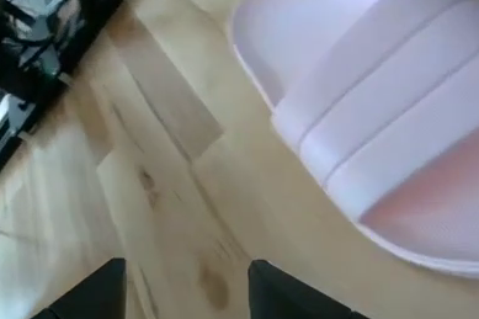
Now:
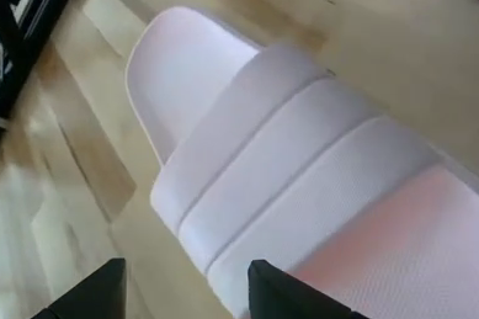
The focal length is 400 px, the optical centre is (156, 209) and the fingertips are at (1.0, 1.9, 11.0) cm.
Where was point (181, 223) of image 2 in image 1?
[303, 139]
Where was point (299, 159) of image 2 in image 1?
[437, 73]
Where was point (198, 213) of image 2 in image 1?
[323, 128]
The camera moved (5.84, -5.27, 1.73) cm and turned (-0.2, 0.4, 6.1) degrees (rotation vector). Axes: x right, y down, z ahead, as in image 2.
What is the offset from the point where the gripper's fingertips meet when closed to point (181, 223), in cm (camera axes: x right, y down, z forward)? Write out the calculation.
Match in image 1: (303, 139)
Lens distortion: small
Corrected for the turn = (303, 139) rotated by (0.2, -0.4, -6.1) degrees = (292, 123)
Parallax in x = 292 − 181 = 111 px
Pixels from centre = 292 − 156 = 136 px
Depth = (focal length × move right − pixels from centre × move ahead) / parallax = (400 × 5.84 − 136 × 1.73) / 111 = (2336 − 235.28) / 111 = 2100.72 / 111 = 18.9 cm
Right of the camera = (x − centre x) × depth / focal length = (181 − 156) × 18.9 / 400 = 1.2 cm
Down from the camera = (y − centre y) × depth / focal length = (223 − 209) × 18.9 / 400 = 0.7 cm
Offset = (right, down, depth) − fingertips = (1.2, 0.7, 18.9) − (1.0, 1.9, 11.0) = (0.2, -1.2, 7.9) cm
Between the fingers? no
